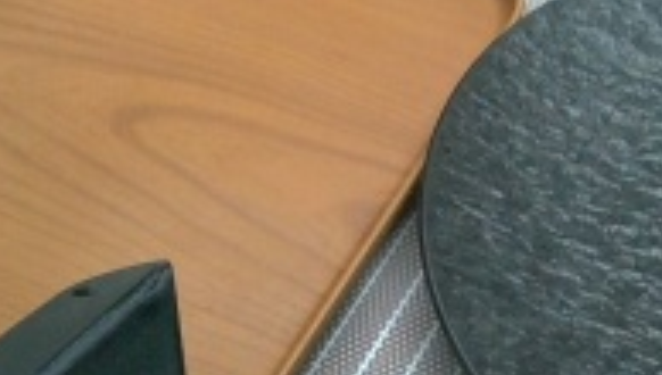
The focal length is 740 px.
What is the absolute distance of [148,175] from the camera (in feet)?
0.885

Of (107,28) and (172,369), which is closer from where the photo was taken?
(172,369)

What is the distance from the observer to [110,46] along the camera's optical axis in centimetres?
31.3

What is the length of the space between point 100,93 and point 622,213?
0.196 meters

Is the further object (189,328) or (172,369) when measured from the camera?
(189,328)

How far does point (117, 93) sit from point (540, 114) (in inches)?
6.23

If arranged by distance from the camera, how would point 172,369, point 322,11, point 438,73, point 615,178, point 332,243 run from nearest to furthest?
point 172,369, point 615,178, point 332,243, point 438,73, point 322,11

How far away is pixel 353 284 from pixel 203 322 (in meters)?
0.047

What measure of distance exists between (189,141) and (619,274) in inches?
6.12

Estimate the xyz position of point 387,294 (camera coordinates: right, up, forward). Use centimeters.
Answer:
(1.8, -3.3, 22.5)

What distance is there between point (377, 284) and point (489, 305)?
0.044 m

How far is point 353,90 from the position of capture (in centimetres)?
27.5

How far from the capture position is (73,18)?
1.073 ft

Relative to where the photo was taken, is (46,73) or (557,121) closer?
(557,121)

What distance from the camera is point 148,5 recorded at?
32.4 centimetres

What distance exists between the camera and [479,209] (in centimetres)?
21.3

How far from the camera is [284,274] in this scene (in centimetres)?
23.5

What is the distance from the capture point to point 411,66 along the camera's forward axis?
0.276 meters

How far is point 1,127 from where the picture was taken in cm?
29.7

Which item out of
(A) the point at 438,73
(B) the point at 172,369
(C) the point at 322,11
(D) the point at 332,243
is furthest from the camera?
(C) the point at 322,11

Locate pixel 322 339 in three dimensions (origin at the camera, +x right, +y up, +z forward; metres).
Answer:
(-0.002, -0.045, 0.221)

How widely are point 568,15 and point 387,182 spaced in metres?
0.085

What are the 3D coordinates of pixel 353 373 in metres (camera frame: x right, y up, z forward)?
(0.007, -0.054, 0.213)
